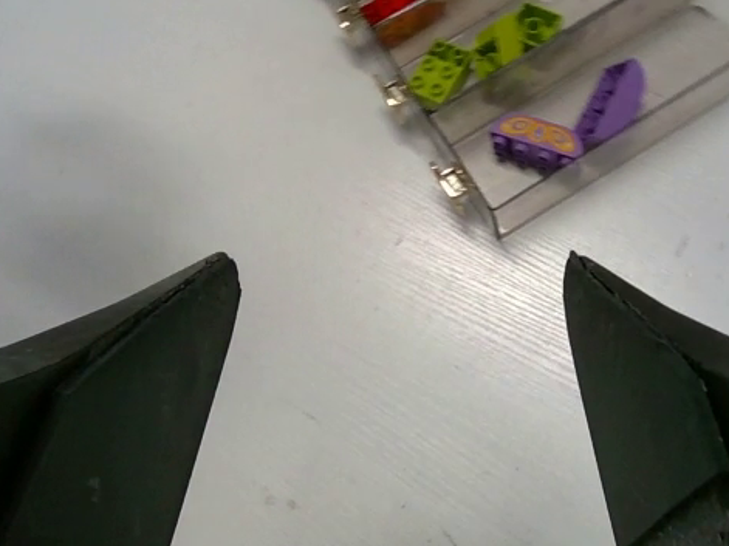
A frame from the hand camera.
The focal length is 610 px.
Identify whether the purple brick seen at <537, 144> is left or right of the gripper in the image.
For the purple brick seen at <537, 144>, it's right.
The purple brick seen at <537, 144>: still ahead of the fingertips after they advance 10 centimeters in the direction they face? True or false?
true
